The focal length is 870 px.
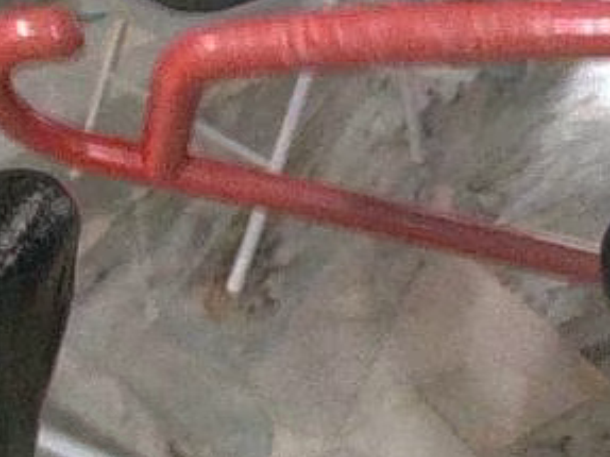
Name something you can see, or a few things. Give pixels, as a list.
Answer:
- hanger (521, 32)

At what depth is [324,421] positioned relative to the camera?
1040 mm

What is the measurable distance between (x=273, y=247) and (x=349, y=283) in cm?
13.3

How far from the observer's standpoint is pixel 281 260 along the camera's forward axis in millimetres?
1245

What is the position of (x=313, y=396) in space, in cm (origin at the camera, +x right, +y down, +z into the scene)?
(0.9, 20.2, 106.9)

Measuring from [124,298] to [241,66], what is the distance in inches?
43.63

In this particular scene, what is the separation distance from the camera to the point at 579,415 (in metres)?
1.032

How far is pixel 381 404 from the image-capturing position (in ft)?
3.459

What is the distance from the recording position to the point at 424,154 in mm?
1407

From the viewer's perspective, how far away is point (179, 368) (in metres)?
1.109

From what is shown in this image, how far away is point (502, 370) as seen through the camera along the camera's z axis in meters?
1.086

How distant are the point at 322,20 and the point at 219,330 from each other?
3.468 ft

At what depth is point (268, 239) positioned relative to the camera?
1281mm

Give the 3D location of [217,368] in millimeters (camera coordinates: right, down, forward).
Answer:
(-111, 175, 1106)

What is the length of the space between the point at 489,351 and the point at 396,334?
11.9 cm
